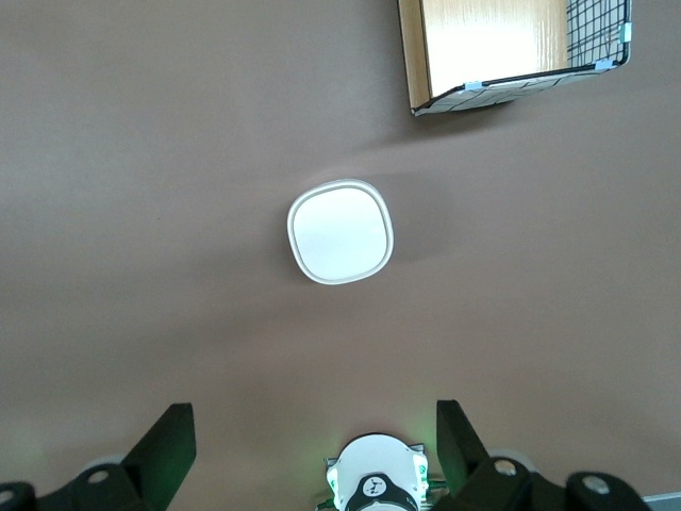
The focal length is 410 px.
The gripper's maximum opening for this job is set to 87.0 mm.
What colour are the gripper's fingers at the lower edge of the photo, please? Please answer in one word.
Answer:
Black
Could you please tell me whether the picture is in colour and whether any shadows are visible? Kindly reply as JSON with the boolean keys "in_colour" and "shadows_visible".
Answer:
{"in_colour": true, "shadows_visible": true}
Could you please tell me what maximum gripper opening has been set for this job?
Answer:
The maximum gripper opening is set to 87.0 mm.
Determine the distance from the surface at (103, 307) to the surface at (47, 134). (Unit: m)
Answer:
0.292 metres
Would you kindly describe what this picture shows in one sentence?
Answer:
A white, rounded-square object sits on a plain greyish-brown surface, with a wood-and-wire container at the top right and black gripper fingers beside a white device at the bottom.
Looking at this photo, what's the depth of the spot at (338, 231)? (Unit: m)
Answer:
0.530 metres
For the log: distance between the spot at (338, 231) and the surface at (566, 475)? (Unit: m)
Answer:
0.676 metres
